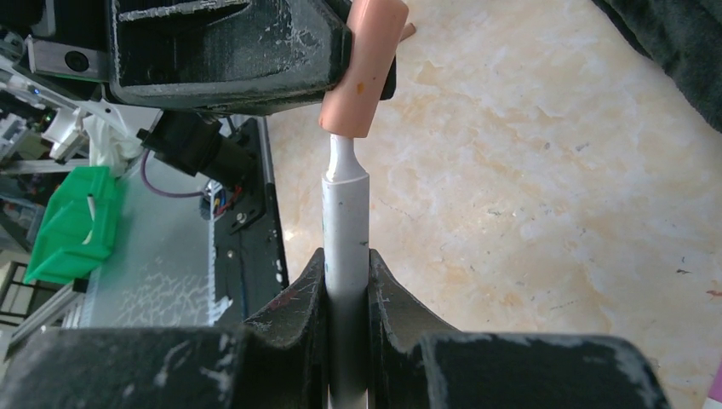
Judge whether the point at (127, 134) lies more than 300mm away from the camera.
Yes.

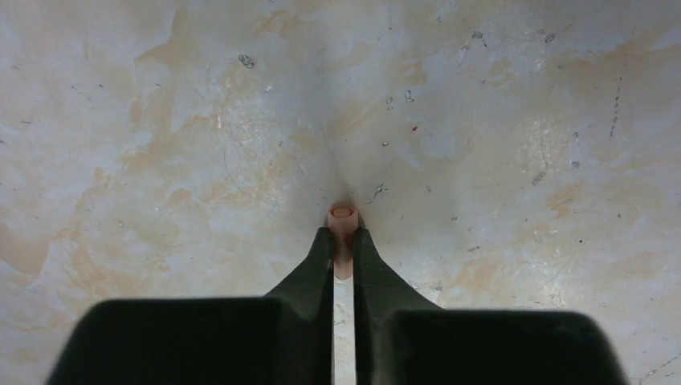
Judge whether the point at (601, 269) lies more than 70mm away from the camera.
Yes.

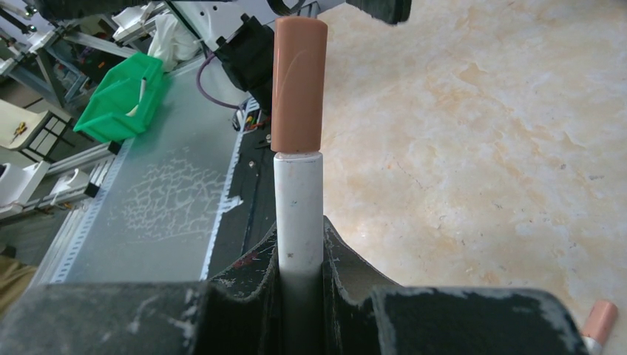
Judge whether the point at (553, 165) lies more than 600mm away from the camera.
No.

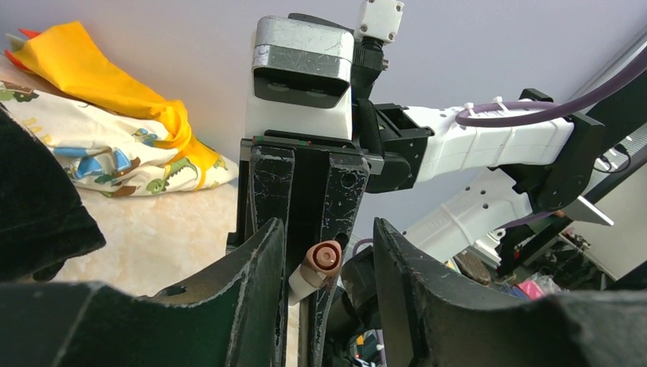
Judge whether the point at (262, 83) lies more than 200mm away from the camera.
No.

